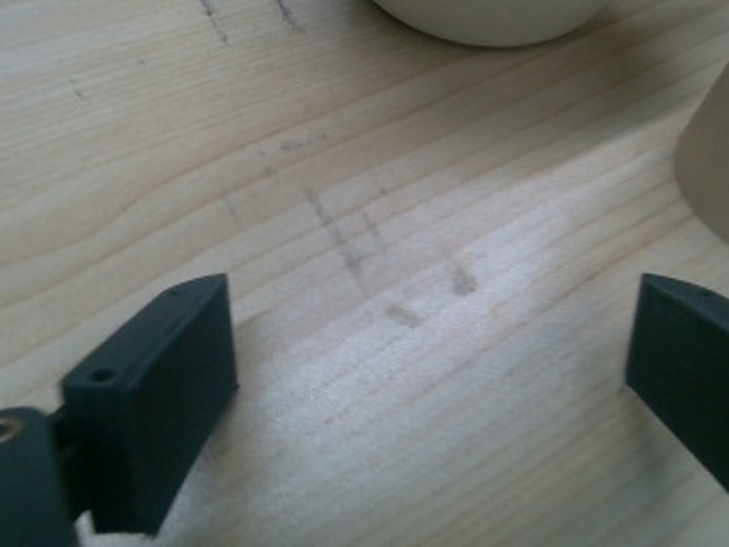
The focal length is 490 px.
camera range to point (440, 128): 13.9 cm.
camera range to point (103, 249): 12.0 cm.
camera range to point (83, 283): 11.6 cm.
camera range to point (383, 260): 12.1 cm.
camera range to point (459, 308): 11.6 cm.
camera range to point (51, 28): 15.1 cm.
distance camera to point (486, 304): 11.7 cm.
